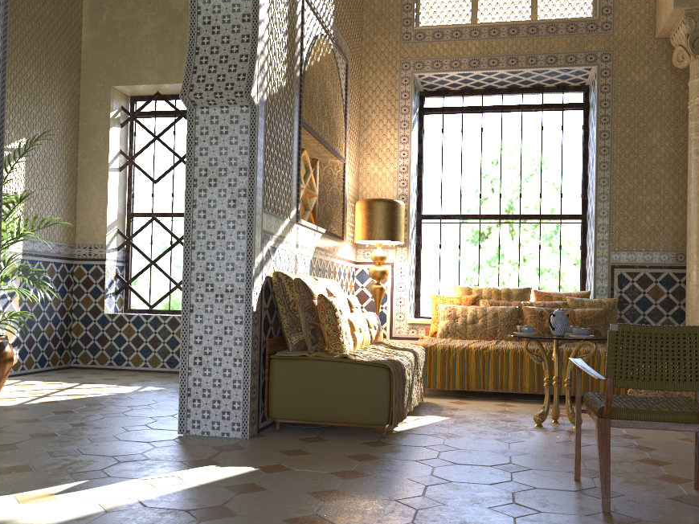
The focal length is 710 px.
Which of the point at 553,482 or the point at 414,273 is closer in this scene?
the point at 553,482

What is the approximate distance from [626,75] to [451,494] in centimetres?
823

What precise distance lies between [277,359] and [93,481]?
2341mm

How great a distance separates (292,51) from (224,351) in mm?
3424

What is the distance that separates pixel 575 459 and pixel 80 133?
10513 millimetres

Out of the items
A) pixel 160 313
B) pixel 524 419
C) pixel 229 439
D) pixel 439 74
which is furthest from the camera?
pixel 160 313

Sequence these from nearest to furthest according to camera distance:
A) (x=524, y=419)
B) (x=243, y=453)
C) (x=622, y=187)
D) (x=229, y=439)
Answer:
1. (x=243, y=453)
2. (x=229, y=439)
3. (x=524, y=419)
4. (x=622, y=187)

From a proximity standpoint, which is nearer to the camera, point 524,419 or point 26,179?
point 524,419

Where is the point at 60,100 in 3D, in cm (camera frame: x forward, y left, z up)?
(1218, 490, 273)

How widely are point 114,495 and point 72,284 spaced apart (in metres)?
8.67

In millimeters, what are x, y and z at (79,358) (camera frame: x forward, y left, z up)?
(12444, 4732, -1702)

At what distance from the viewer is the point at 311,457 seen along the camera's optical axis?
5849 mm

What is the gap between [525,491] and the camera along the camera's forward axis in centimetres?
494

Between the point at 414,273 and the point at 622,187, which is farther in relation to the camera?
the point at 414,273

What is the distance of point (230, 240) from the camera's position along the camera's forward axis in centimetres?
667

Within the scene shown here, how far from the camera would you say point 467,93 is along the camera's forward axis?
12.3 metres

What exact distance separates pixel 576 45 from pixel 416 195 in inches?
134

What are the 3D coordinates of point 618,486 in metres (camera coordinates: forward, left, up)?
(5.14, -1.96, -1.64)

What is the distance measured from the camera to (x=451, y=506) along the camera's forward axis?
4521 millimetres

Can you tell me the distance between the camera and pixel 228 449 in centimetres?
609

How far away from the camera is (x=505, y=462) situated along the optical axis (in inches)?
230

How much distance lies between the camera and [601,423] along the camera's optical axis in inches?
185

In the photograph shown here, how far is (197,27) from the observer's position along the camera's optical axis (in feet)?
22.4
